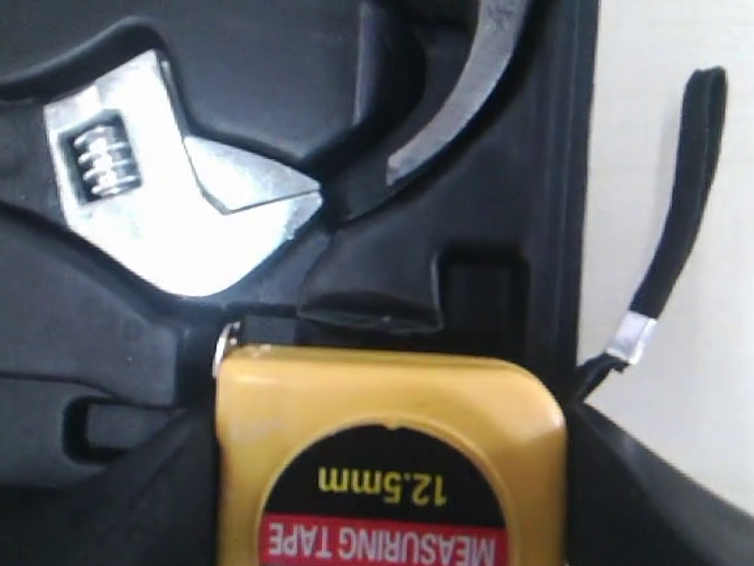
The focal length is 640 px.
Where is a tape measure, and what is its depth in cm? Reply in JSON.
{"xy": [354, 489], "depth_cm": 8.4}
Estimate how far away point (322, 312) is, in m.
0.13
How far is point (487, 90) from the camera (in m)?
0.13
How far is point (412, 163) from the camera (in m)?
0.13
